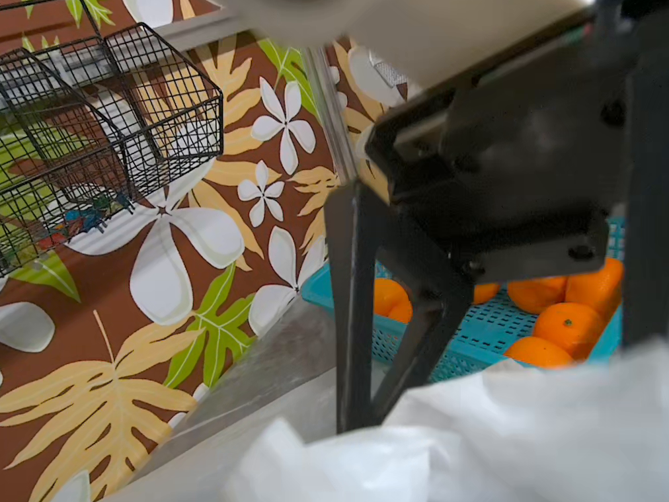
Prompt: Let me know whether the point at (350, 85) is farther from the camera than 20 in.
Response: yes

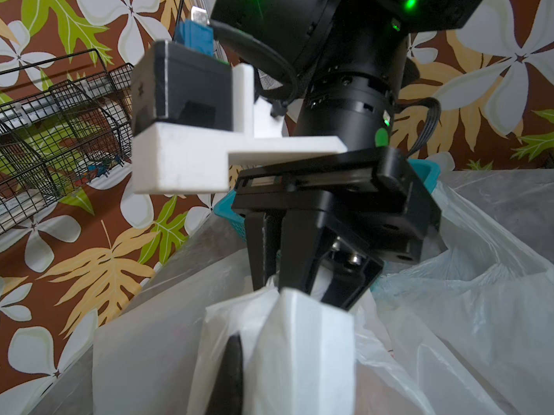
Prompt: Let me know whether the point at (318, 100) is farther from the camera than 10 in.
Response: no

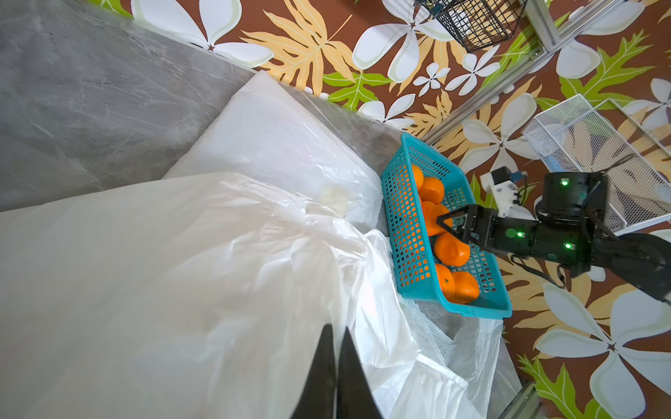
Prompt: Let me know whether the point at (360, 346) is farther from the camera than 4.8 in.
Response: yes

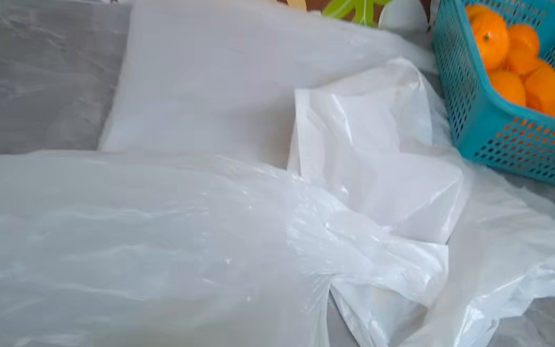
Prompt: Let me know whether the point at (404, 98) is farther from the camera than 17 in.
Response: no

